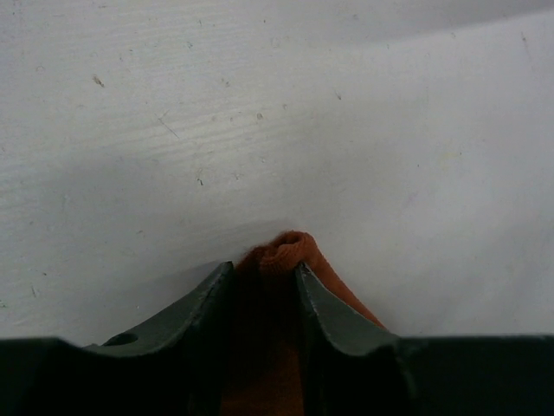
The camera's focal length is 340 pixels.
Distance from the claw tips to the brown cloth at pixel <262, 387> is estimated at six centimetres.
